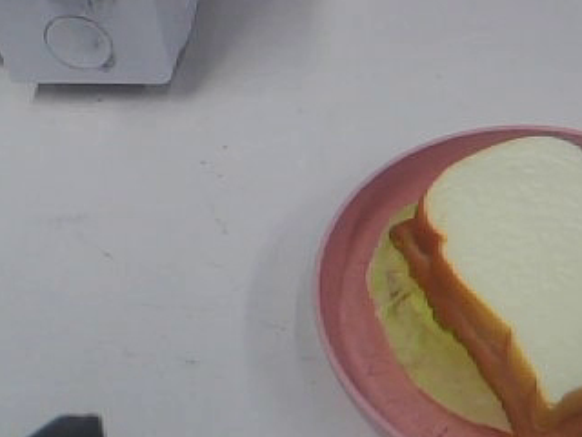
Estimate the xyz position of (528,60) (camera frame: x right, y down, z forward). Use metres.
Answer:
(0.146, -0.097, 0.552)

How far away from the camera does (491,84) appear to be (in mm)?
540

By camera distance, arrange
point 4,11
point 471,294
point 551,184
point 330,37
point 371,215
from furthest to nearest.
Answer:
point 330,37
point 4,11
point 371,215
point 551,184
point 471,294

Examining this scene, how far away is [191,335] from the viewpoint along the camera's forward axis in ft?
1.43

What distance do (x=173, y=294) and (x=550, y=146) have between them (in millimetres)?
196

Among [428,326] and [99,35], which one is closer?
[428,326]

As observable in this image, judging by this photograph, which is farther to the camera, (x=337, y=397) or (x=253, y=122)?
(x=253, y=122)

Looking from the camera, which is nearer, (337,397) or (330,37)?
(337,397)

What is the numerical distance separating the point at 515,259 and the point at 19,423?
0.23 metres

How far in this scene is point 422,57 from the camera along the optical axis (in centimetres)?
56.2

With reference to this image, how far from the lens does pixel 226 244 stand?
0.47 metres

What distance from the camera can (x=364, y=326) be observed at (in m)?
0.42

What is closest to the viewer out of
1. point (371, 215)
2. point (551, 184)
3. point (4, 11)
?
point (551, 184)

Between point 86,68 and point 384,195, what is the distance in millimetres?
193

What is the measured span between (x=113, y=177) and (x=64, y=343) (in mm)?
108

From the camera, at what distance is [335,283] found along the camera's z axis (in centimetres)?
43.0

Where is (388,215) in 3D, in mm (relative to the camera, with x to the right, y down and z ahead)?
(48, -1, 449)

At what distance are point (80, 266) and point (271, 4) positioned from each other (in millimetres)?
235

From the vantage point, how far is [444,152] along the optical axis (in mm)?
460

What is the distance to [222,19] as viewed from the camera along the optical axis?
60.0 cm

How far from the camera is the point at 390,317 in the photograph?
0.41 m

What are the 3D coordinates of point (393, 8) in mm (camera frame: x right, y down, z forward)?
(68, -138, 598)

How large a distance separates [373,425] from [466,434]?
0.04 meters
